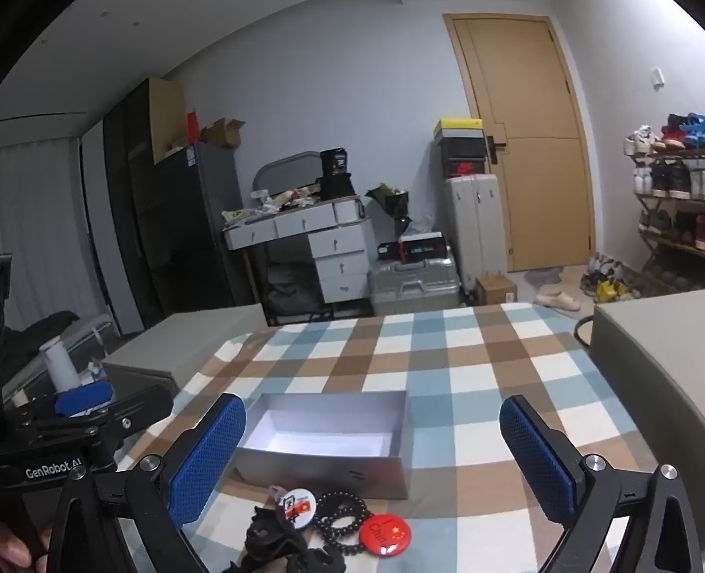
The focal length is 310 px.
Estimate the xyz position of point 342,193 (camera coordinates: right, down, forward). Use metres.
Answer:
(-0.064, -0.569, 1.809)

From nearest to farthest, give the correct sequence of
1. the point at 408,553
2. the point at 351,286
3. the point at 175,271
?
the point at 408,553, the point at 351,286, the point at 175,271

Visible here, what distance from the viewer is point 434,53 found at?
1.69 m

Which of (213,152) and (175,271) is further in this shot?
(175,271)

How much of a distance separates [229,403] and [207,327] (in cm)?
70.1

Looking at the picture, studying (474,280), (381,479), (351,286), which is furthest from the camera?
(351,286)

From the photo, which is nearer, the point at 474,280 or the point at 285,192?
the point at 474,280

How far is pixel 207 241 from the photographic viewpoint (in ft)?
6.46

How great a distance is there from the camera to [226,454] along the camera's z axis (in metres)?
0.09

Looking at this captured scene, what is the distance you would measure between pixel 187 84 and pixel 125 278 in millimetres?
1925

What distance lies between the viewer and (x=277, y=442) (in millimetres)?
338

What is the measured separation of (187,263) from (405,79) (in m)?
2.10

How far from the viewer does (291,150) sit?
2.14 metres

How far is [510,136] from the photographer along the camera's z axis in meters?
1.78

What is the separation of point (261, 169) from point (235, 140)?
374 mm

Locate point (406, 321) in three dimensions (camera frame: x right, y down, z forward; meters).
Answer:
(0.111, 0.072, 0.625)

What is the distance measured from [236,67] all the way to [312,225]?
1.74 metres

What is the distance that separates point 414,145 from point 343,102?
62.2 cm

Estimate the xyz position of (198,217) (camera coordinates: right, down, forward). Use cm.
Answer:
(-109.8, -49.9, 193.2)

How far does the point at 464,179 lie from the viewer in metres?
1.51

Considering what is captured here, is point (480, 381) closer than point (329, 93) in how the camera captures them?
Yes

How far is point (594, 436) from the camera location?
21.4 centimetres

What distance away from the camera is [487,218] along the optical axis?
1.54 metres
